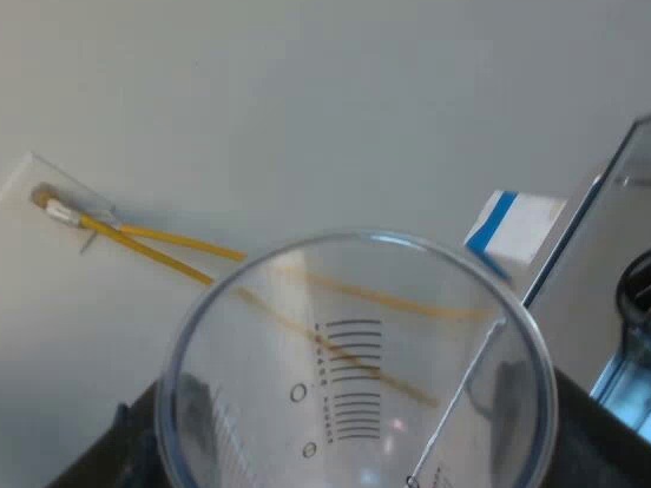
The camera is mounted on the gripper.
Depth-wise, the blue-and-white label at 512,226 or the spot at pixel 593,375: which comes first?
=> the spot at pixel 593,375
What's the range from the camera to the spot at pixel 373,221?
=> 1112 millimeters
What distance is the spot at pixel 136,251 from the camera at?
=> 952 millimeters
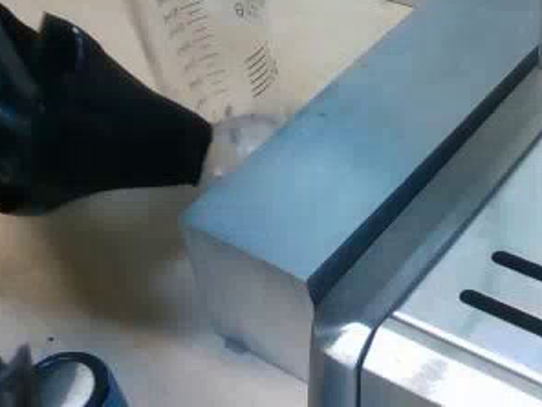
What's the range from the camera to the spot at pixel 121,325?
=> 373 millimeters
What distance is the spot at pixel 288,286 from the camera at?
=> 308 millimeters
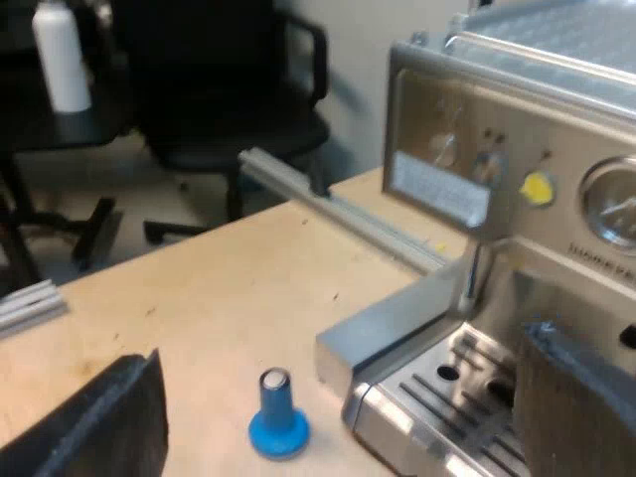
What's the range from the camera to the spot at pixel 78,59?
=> 1234 millimeters
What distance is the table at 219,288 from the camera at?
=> 674 millimeters
